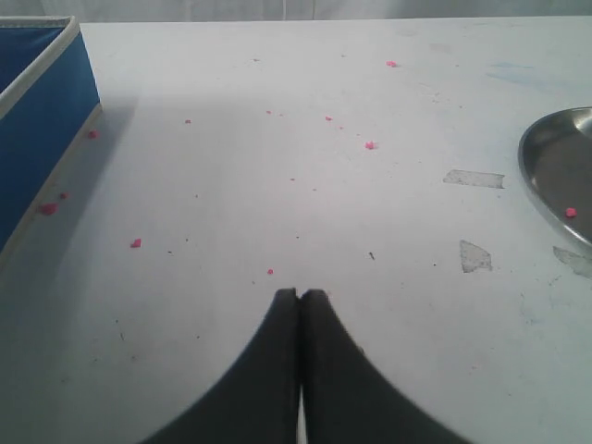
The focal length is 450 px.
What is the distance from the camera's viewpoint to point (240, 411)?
66 mm

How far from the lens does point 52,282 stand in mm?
293

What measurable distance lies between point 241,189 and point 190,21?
0.465 metres

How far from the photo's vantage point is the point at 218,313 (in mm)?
281

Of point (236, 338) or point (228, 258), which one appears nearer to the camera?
point (236, 338)

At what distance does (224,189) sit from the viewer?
1.224ft

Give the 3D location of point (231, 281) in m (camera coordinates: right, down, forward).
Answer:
(-0.042, 0.053, 0.300)

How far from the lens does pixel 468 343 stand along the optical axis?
0.902ft

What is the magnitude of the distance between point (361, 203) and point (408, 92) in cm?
20.8

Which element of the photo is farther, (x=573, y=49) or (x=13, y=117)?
(x=573, y=49)

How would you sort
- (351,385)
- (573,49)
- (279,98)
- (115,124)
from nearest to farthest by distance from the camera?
(351,385)
(115,124)
(279,98)
(573,49)

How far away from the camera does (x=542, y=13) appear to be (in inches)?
30.55

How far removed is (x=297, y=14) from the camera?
0.741 metres

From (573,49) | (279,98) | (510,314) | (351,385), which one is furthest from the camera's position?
(573,49)

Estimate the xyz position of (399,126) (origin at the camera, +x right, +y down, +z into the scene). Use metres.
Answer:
(0.106, -0.075, 0.461)

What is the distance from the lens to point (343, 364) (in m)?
0.081

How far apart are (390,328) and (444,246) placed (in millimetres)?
88

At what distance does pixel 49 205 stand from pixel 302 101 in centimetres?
26.6

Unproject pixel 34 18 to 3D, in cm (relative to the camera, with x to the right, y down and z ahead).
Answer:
(-23.0, -16.1, 40.6)

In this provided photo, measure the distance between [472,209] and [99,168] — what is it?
1.016 ft

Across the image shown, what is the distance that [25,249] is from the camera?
0.314 meters

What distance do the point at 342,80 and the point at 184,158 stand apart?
22.7cm

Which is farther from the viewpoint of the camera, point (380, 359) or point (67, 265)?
point (67, 265)
